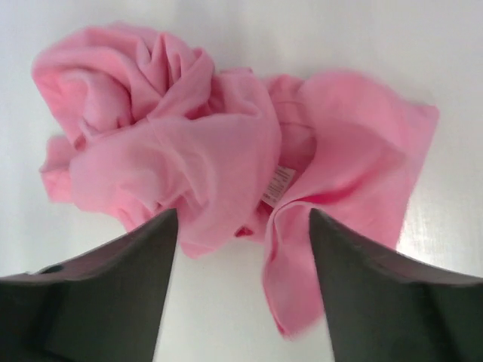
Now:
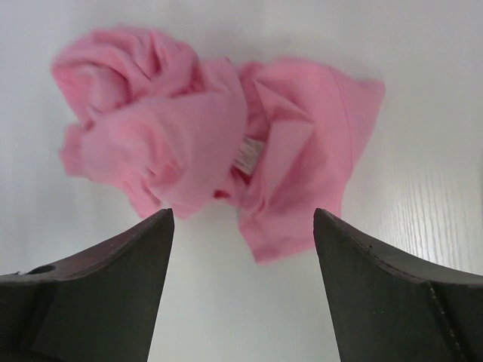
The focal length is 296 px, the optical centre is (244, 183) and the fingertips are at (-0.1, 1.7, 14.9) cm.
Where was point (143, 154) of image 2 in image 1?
[151, 185]
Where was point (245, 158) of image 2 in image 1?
[271, 189]
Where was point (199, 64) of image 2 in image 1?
[218, 75]
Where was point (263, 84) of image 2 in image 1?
[296, 103]
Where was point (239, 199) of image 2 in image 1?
[262, 236]
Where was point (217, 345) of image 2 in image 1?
out of view
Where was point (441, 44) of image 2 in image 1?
out of view
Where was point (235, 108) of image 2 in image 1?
[267, 133]
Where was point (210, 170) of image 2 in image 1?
[233, 205]
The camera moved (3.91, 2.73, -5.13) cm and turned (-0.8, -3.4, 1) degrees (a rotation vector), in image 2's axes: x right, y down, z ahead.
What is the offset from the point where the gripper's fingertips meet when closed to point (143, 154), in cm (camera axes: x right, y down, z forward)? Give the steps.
In image 1: (151, 185)
Lens distortion: small
Corrected for the turn = (151, 185) rotated by (0.8, 3.4, -1) degrees = (170, 182)
Parallax in y = 182 - 154 = 28 px
Pixels from centre = 182 - 183 = -1 px
Depth = (focal length · move down - pixels from centre · move ahead) / parallax = (296 · 2.73 - (-1) · (-5.13)) / 28 = (808.08 - 5.13) / 28 = 802.95 / 28 = 28.7 cm
Right of the camera = (x - centre x) · depth / focal length = (143 - 244) · 28.7 / 296 = -9.8 cm
Down from the camera = (y - centre y) · depth / focal length = (154 - 183) · 28.7 / 296 = -2.8 cm
Offset = (right, down, depth) - fingertips = (-9.8, -2.8, 28.7) - (-0.1, 1.7, 14.9) = (-9.7, -4.5, 13.8) cm
If I closed now, would that point be between the fingertips? no
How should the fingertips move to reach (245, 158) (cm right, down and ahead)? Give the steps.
In image 1: (271, 189)
Lens distortion: small
Corrected for the turn = (271, 189) rotated by (0.8, 3.4, -1) degrees = (289, 184)
Parallax in x = 289 - 245 = 44 px
Pixels from centre = 289 - 244 = 45 px
Depth = (focal length · move right - pixels from centre · move ahead) / parallax = (296 · 3.91 - 45 · (-5.13)) / 44 = (1157.36 - (-230.85)) / 44 = 1388.21 / 44 = 31.6 cm
Right of the camera = (x - centre x) · depth / focal length = (245 - 244) · 31.6 / 296 = 0.1 cm
Down from the camera = (y - centre y) · depth / focal length = (158 - 183) · 31.6 / 296 = -2.7 cm
Offset = (right, down, depth) - fingertips = (0.1, -2.7, 31.6) - (-0.1, 1.7, 14.9) = (0.2, -4.4, 16.7) cm
If I closed now, would that point be between the fingertips? no
